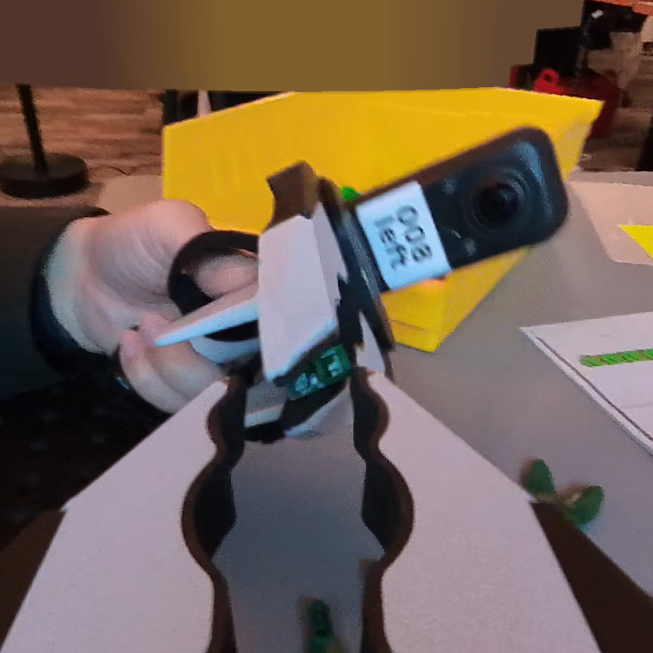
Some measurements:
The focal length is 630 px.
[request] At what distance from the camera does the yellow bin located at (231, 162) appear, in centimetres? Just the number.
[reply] 48.0
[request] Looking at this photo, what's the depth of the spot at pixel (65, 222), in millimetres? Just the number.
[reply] 312
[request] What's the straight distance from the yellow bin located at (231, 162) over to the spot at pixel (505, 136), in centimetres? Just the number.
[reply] 26.5
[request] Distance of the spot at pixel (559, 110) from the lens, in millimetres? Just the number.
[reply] 563
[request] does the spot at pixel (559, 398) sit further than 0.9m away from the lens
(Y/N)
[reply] N
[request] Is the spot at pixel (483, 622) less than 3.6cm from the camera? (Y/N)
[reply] N
